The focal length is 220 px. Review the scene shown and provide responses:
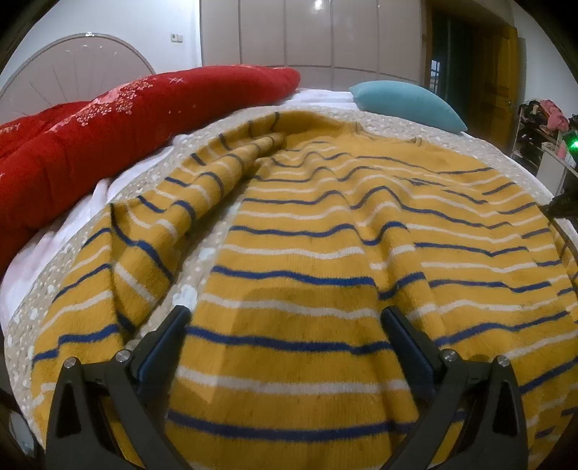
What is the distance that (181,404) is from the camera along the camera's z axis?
66mm

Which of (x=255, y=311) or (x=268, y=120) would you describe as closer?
(x=255, y=311)

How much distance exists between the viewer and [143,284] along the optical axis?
0.344ft

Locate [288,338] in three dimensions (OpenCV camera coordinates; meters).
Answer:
(0.001, 0.043, 0.093)

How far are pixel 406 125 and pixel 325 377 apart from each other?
0.563 m

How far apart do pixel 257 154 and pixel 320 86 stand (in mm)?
2033

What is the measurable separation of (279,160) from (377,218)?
5.61 inches

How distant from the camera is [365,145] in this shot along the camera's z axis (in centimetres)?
29.1

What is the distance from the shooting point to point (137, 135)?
0.938 ft

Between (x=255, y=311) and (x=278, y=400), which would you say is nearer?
(x=278, y=400)

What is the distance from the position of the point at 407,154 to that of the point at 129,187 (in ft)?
1.280

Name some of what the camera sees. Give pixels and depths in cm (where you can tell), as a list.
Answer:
- mustard-yellow sweater [325, 231]: 14.6 cm
- teal pillow [405, 101]: 54.7 cm
- long red quilt [108, 123]

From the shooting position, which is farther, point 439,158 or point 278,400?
point 439,158

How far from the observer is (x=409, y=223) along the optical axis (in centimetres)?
15.4

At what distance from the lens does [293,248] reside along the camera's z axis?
138mm

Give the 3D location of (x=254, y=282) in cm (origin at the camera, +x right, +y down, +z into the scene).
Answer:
(-1.7, 2.2, 11.8)

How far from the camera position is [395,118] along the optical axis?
18.45 inches

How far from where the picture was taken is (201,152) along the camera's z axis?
0.734ft
